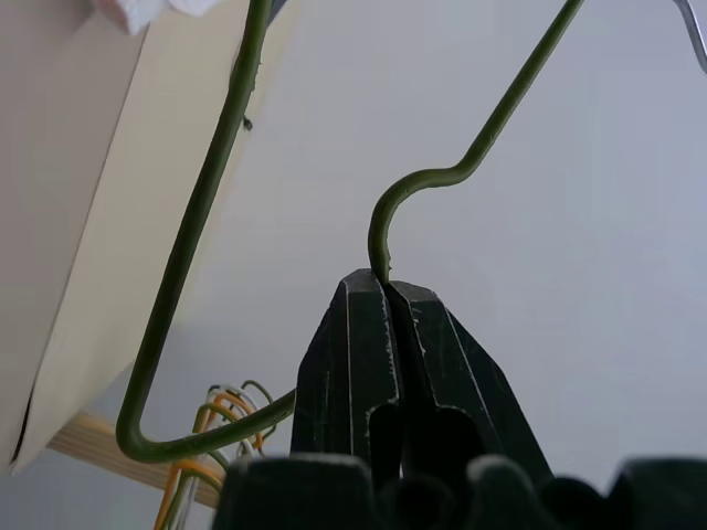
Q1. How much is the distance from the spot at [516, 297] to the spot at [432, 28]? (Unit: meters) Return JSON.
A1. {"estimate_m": 0.394}

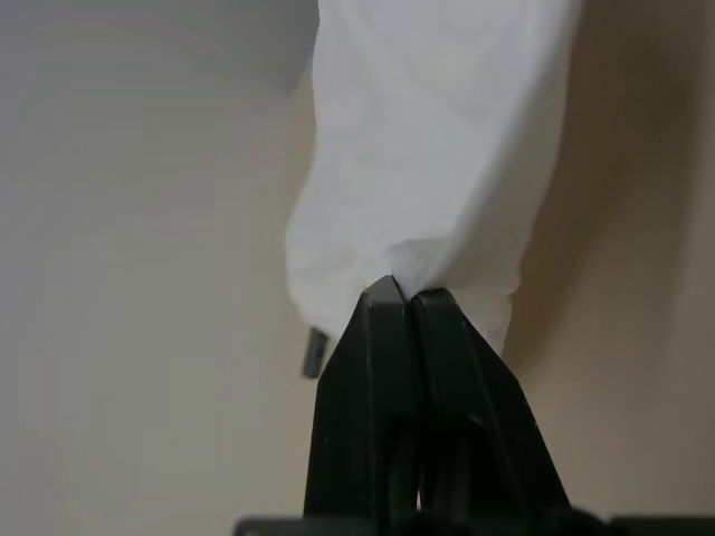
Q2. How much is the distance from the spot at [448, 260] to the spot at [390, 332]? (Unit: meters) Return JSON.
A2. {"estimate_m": 0.023}

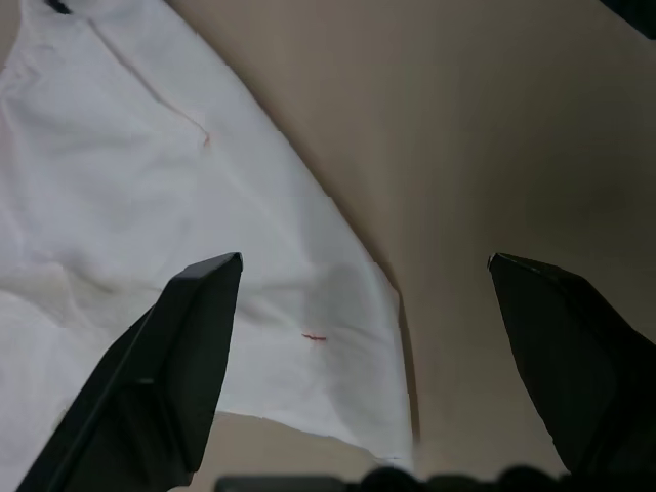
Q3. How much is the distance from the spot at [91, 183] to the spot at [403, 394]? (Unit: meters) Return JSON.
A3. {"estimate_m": 0.195}

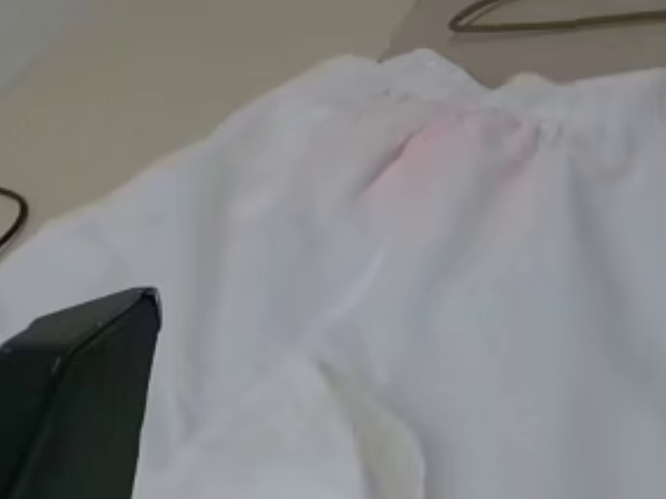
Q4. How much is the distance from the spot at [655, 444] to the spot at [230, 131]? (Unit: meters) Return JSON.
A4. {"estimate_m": 0.317}

